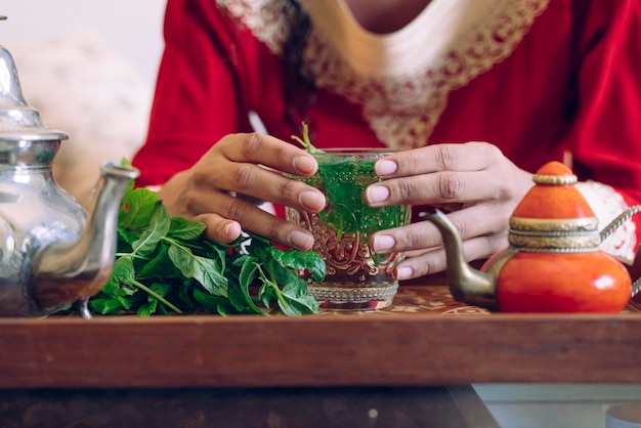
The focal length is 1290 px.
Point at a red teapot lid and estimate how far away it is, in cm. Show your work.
Pixel: (554, 196)
Edge pixels: (517, 205), (582, 195)
Apparent size = √((582 − 517)² + (205 − 195)²) = 66 px
True size ≈ 3.6 cm
Distance from the camera = focal length × true size / apparent size = 1290 × 3.6 / 66 = 70.4 cm
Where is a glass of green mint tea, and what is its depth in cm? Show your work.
Pixel: (351, 232)
Edge pixels: (343, 151), (357, 308)
Apparent size = √((357 − 343)² + (308 − 151)²) = 158 px
True size ≈ 9.9 cm
Distance from the camera = focal length × true size / apparent size = 1290 × 9.9 / 158 = 80.8 cm
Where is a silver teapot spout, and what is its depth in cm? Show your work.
Pixel: (86, 253)
Edge pixels: (45, 312), (129, 167)
Apparent size = √((129 − 45)² + (312 − 167)²) = 168 px
True size ≈ 8.6 cm
Distance from the camera = focal length × true size / apparent size = 1290 × 8.6 / 168 = 66.0 cm
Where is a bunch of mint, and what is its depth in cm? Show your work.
Pixel: (198, 269)
Edge pixels: (116, 255), (321, 280)
Apparent size = √((321 − 116)² + (280 − 255)²) = 207 px
True size ≈ 12.5 cm
Distance from the camera = focal length × true size / apparent size = 1290 × 12.5 / 207 = 77.9 cm
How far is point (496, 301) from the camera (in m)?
0.719
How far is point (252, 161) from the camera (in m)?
0.854
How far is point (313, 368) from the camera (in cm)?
65.0
